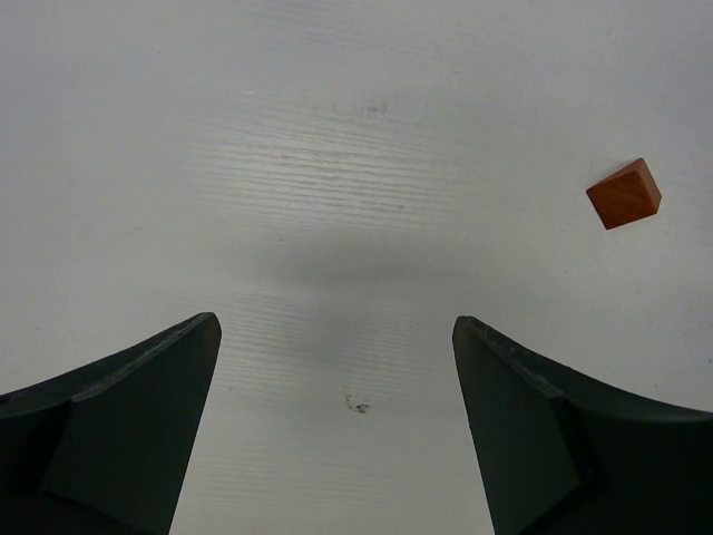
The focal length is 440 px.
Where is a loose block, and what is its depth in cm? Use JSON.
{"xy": [624, 193], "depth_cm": 25.6}
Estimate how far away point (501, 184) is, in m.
0.266
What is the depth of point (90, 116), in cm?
25.4
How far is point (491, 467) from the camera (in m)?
0.112
